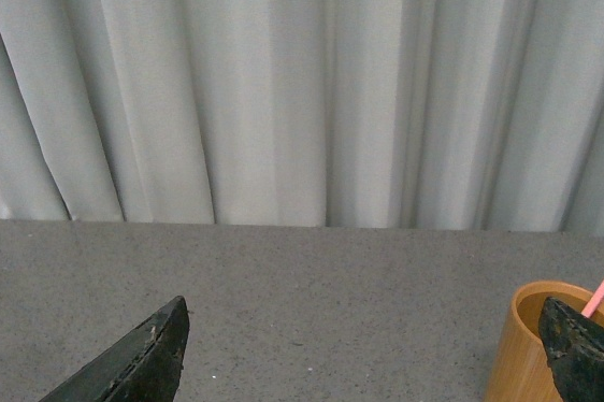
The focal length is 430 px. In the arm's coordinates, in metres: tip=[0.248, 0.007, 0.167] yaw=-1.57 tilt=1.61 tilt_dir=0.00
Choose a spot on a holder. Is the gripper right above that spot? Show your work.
Holder: pixel (526, 400)
Going straight down, the gripper lands: below the picture
Offset right in the picture ≈ 0.138 m
Offset up in the picture ≈ 0.136 m
Picture right, in the arm's axes = (cos(yaw), sin(yaw)) = (cos(-1.57), sin(-1.57)) = (0.001, -1.000)
Picture up, in the arm's axes = (-sin(yaw), cos(yaw)) = (1.000, 0.001)
Move = offset right · picture right + offset up · picture up = 0.138 · (0.001, -1.000) + 0.136 · (1.000, 0.001) = (0.136, -0.138) m
Goal = tip + move = (0.248, 0.007) + (0.136, -0.138) = (0.384, -0.131) m
Length of the move = √(0.136² + (-0.138)²) = 0.194 m
Lined up (within 0.02 m)? 0.194 ≥ 0.02, so no
